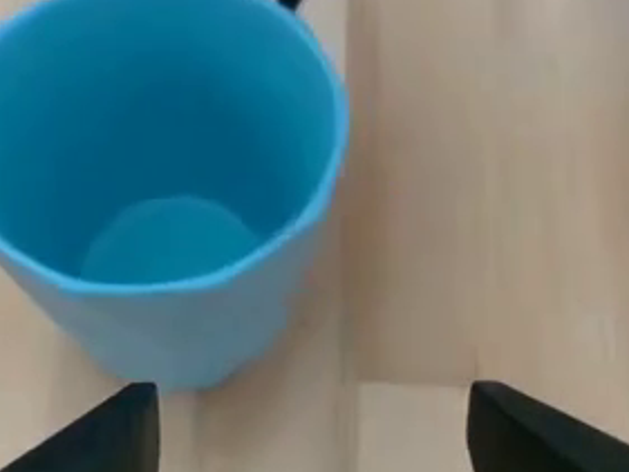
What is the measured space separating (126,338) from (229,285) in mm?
37

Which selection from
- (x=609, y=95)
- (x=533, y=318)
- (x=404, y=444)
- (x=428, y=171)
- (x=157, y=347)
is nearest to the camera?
(x=157, y=347)

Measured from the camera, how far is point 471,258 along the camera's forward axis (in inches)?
10.34

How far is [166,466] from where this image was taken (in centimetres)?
21.7

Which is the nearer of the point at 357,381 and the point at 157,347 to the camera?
the point at 157,347

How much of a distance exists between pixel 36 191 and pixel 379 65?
15.4cm

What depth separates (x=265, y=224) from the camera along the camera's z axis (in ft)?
0.79

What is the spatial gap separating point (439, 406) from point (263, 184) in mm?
90

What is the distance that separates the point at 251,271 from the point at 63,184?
0.09 metres

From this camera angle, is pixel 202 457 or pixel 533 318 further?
pixel 533 318

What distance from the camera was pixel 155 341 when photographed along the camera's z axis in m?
0.18

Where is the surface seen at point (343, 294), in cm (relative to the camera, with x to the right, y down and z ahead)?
(0.9, 2.0, 25.1)

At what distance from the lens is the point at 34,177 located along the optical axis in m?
0.20

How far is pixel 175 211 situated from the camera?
0.25m

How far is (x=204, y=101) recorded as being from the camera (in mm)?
212

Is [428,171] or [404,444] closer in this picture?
[404,444]

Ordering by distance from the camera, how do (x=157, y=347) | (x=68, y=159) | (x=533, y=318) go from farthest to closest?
(x=533, y=318)
(x=68, y=159)
(x=157, y=347)

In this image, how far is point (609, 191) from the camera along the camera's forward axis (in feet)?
0.93

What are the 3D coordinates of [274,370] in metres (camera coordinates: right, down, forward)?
(-0.013, 0.044, 0.235)

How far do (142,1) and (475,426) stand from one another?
0.13m

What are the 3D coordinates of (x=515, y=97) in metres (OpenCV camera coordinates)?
(0.078, -0.054, 0.299)

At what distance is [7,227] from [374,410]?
12.5cm

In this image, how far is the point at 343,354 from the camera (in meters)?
0.24
